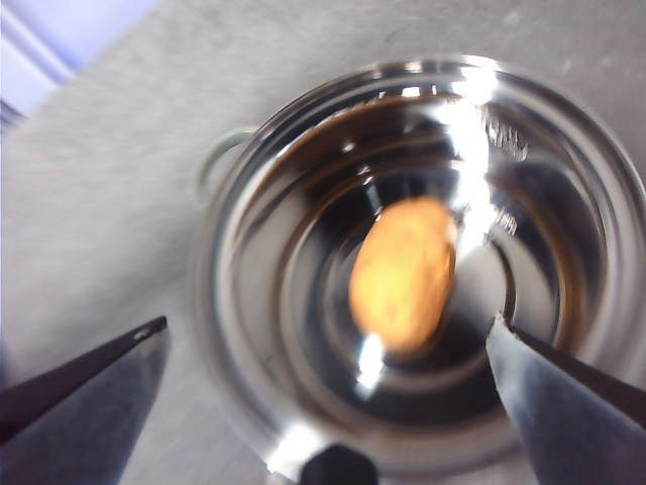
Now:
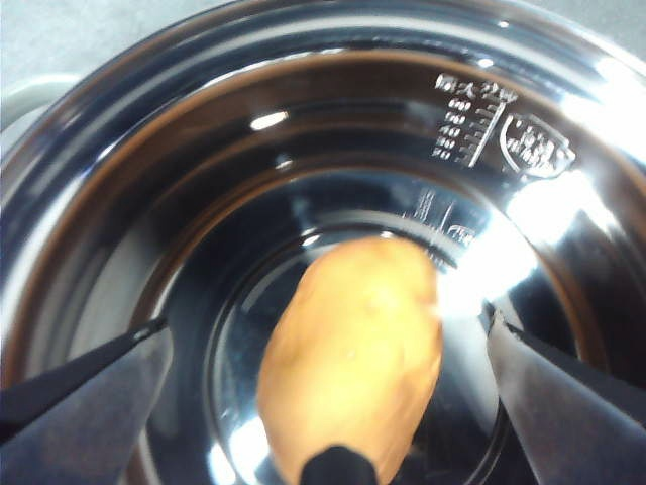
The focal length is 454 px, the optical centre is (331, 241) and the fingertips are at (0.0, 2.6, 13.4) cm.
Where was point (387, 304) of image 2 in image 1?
[416, 232]
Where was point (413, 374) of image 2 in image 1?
[432, 267]
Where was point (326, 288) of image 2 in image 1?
[385, 228]
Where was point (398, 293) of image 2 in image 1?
[422, 227]
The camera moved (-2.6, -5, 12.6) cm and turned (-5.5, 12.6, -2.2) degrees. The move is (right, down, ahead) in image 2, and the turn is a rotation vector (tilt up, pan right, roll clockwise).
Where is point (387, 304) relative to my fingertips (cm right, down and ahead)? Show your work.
Match in image 1: (416, 232)
Lens distortion: small
Corrected for the turn = (416, 232) rotated by (5.5, -12.6, 2.2) degrees = (316, 190)
Parallax in y = 190 - 304 = -114 px
Pixels from centre = 190 - 241 = -51 px
Depth = (focal length × move down - pixels from centre × move ahead) / parallax = (454 × (-5) - (-51) × 12.6) / (-114) = (-2270 - (-642.6)) / (-114) = -1627.4 / (-114) = 14.3 cm
Right of the camera = (x - centre x) × depth / focal length = (387 - 331) × 14.3 / 454 = 1.8 cm
Down from the camera = (y - centre y) × depth / focal length = (304 - 241) × 14.3 / 454 = 2.0 cm
From the fingertips = (right, down, depth) - fingertips = (1.8, 2.0, 14.3) - (0.0, 2.6, 13.4) = (1.8, -0.6, 0.9) cm
Between the fingers? maybe
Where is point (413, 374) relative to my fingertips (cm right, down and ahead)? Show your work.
Match in image 1: (432, 267)
Lens distortion: small
Corrected for the turn = (432, 267) rotated by (5.5, -12.6, 2.2) degrees = (330, 225)
Parallax in y = 225 - 374 = -149 px
Pixels from centre = 225 - 241 = -16 px
Depth = (focal length × move down - pixels from centre × move ahead) / parallax = (454 × (-5) - (-16) × 12.6) / (-149) = (-2270 - (-201.6)) / (-149) = -2068.4 / (-149) = 13.9 cm
Right of the camera = (x - centre x) × depth / focal length = (413 - 331) × 13.9 / 454 = 2.5 cm
Down from the camera = (y - centre y) × depth / focal length = (374 - 241) × 13.9 / 454 = 4.1 cm
From the fingertips = (right, down, depth) - fingertips = (2.5, 4.1, 13.9) - (0.0, 2.6, 13.4) = (2.5, 1.5, 0.5) cm
Between the fingers? maybe
